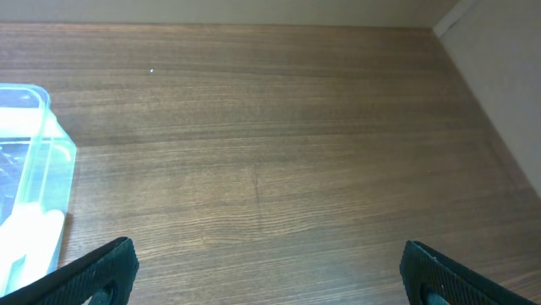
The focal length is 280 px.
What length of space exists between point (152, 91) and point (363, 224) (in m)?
0.363

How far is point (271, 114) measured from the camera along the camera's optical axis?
0.435 m

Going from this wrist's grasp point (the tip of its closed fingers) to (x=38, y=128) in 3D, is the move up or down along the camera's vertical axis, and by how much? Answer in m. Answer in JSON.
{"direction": "up", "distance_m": 0.056}

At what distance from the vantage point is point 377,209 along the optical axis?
0.397 m

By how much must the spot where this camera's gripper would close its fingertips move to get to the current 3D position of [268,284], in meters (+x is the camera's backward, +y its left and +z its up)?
(-0.229, -0.001, -0.122)

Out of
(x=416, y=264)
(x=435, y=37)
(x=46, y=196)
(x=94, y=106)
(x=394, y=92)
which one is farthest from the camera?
(x=435, y=37)

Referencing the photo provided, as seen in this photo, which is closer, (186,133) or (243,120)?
(186,133)

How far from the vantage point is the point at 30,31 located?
41.6 centimetres

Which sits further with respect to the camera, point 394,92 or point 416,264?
point 394,92

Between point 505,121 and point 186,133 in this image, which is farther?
point 505,121

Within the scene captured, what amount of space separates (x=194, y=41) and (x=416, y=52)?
1.505 ft

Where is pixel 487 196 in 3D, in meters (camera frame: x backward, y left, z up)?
(-0.449, -0.363, -0.074)

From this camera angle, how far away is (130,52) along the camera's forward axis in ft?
1.427

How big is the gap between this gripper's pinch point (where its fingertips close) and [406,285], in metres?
0.048

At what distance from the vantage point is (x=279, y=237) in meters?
0.351

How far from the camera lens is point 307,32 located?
21.30 inches

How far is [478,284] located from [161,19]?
0.537m

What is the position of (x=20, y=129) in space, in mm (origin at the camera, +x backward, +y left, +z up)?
(-318, 289, 26)

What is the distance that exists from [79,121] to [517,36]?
741 millimetres

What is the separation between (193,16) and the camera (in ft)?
1.570

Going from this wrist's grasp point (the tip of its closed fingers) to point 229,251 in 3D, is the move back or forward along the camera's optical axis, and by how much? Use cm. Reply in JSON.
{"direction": "forward", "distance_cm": 23.7}

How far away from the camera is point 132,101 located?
397mm

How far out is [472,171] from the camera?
0.466m

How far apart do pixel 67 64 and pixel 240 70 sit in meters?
0.259

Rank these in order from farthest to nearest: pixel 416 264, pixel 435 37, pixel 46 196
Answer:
pixel 435 37 → pixel 46 196 → pixel 416 264

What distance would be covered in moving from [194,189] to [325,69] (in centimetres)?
32.0

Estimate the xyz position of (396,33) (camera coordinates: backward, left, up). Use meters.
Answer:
(-0.601, -0.284, 0.260)
